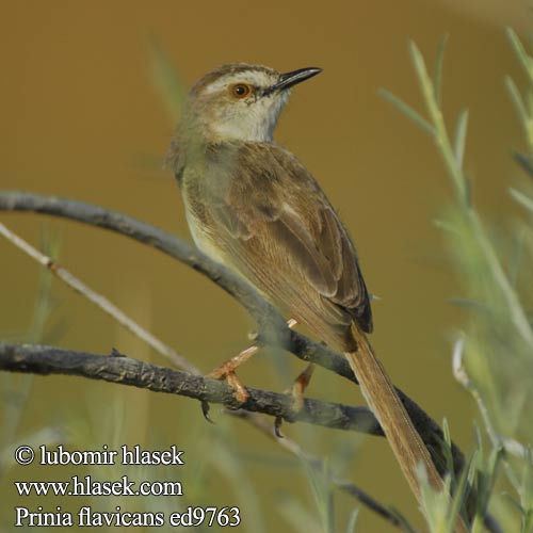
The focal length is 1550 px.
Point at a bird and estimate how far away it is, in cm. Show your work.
Pixel: (281, 229)
Edges: (198, 82), (438, 488)
Apparent span = √((438 - 198)² + (488 - 82)²) = 472 px
Physical span ≈ 9.5 cm
Depth = focal length × physical span / apparent span = 1550 × 9.5 / 472 = 31.2 cm
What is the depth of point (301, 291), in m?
0.295
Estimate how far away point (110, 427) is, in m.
0.212
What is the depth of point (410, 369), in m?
0.460
